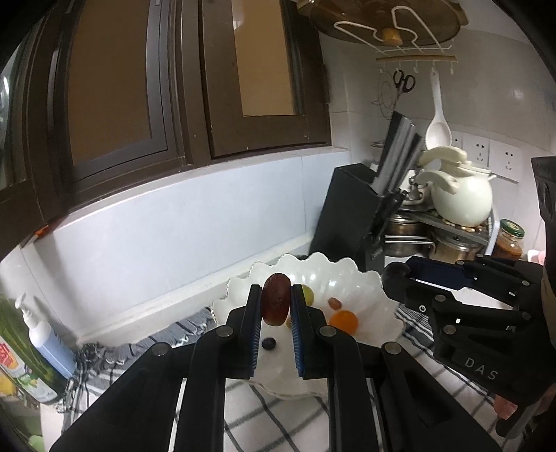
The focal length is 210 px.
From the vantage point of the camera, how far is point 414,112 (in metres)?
0.383

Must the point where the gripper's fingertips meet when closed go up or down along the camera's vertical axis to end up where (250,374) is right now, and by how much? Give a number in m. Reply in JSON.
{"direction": "down", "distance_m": 0.017}

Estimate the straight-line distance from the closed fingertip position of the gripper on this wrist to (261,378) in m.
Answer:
0.183

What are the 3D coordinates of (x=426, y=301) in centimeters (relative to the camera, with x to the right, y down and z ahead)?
(9.0, 3.9, 10.0)

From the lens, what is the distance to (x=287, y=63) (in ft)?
1.397

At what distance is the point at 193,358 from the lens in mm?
61

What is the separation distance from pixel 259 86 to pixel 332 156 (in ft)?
0.810

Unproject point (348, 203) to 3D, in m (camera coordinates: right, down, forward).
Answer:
(0.127, -0.058, 0.358)

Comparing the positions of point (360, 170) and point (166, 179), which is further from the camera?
point (360, 170)

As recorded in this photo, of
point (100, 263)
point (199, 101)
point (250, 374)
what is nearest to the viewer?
point (250, 374)

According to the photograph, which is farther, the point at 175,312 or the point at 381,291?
the point at 175,312

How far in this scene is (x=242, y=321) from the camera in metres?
0.089

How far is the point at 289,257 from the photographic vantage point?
416 millimetres

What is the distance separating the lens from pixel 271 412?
0.207 metres

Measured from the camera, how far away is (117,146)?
33.2 cm

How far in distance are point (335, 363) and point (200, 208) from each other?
0.335 metres

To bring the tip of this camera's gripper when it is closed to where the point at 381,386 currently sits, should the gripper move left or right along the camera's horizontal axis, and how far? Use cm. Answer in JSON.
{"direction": "right", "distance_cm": 3.7}

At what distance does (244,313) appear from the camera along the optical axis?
9.2 centimetres

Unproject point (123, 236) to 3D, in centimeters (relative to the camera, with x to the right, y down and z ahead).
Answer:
(-24.2, 0.0, 27.8)

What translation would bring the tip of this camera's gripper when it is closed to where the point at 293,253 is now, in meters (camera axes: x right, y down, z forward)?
(0.043, 0.006, 0.365)

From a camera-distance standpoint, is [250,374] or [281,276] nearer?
[250,374]

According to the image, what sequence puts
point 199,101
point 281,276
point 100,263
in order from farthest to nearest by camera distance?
1. point 199,101
2. point 100,263
3. point 281,276

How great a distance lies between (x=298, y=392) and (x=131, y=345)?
0.301 meters

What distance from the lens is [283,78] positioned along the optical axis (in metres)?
0.437

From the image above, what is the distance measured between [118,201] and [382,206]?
416 mm

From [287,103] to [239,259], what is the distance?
0.402 m

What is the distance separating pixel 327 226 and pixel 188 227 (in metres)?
0.266
